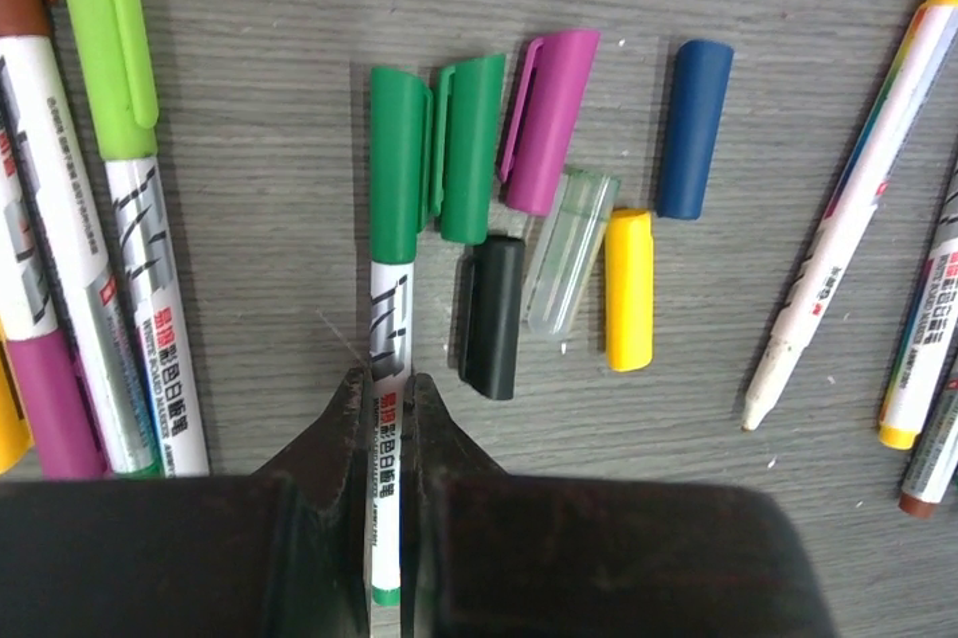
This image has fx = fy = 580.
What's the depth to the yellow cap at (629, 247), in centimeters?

Looks like 14.6 centimeters.

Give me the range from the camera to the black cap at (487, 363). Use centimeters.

Estimated at 14.5 centimeters.

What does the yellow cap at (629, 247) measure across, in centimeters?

Maybe 1.2 centimeters.

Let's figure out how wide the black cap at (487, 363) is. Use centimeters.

It's about 1.3 centimeters across.

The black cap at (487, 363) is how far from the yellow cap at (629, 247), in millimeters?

Roughly 46 millimeters in a straight line.

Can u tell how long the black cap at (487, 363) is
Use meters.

My estimate is 0.040 meters.

